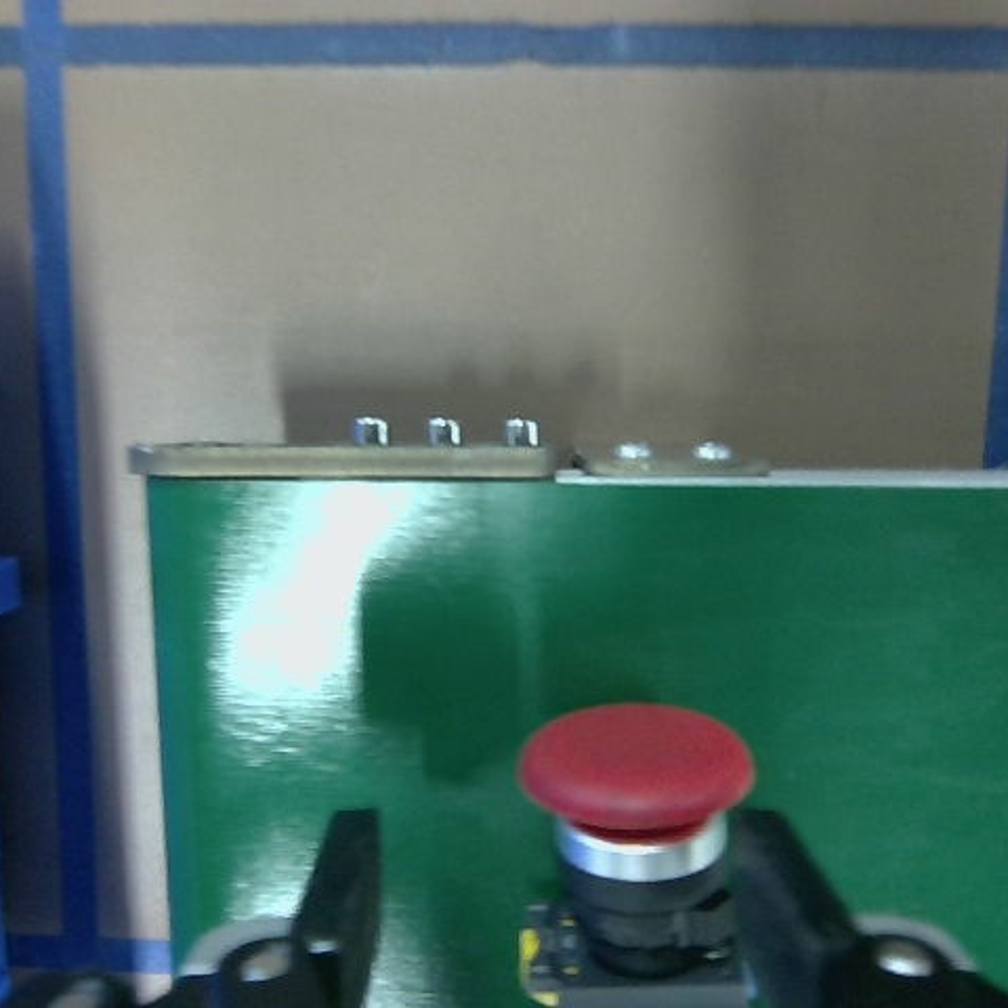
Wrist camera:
Measured along its longest side, the red-capped button is about 40 millimetres.
